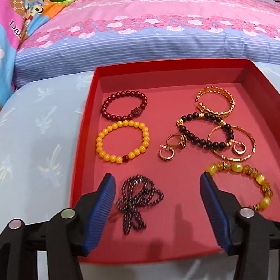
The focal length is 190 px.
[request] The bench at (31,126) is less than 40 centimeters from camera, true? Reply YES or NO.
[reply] YES.
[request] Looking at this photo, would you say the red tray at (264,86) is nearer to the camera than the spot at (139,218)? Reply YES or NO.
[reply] NO.
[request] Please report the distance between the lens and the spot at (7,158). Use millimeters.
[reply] It's about 229 millimeters away.
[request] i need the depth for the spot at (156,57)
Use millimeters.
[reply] About 359 millimeters from the camera.
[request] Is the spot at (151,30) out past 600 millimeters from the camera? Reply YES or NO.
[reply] NO.
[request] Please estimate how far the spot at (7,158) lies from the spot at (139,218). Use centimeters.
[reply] I get 20.6 centimeters.
